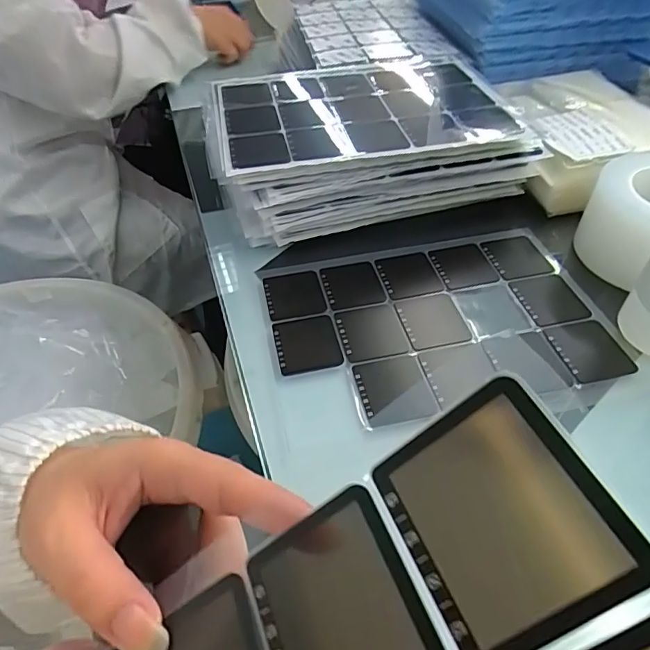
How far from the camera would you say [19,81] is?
2.189 feet

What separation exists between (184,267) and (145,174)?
7.70 inches

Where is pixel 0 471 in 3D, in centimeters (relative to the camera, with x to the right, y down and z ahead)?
(-13.9, 6.3, 21.0)

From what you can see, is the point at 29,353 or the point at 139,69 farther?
the point at 139,69

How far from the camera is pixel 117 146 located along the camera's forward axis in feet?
3.31

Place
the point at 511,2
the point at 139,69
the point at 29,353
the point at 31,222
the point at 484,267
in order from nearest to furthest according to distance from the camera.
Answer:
the point at 484,267, the point at 511,2, the point at 29,353, the point at 139,69, the point at 31,222

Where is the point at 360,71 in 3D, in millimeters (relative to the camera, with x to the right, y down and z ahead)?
(40, -286, 553)

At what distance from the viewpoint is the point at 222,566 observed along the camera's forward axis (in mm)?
163

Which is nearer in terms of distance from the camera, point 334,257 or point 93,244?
point 334,257

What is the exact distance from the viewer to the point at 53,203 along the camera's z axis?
80.0 centimetres

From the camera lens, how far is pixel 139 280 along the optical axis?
2.989ft

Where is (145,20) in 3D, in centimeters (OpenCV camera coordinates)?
(-25.3, -42.9, 69.0)

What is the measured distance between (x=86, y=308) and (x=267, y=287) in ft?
1.38

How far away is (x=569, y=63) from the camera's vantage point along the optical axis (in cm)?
61.4

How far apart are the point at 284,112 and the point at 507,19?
0.978ft

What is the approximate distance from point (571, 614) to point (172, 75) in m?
0.78

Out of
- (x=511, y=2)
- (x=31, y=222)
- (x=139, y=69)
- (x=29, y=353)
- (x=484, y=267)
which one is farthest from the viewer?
(x=31, y=222)

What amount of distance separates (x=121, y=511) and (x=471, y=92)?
48.4cm

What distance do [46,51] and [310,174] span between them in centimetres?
46.5

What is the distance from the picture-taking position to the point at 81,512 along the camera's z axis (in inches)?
7.45

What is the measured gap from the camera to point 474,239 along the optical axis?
18.76 inches

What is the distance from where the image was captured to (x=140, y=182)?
3.112 ft

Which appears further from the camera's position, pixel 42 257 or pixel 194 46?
pixel 42 257
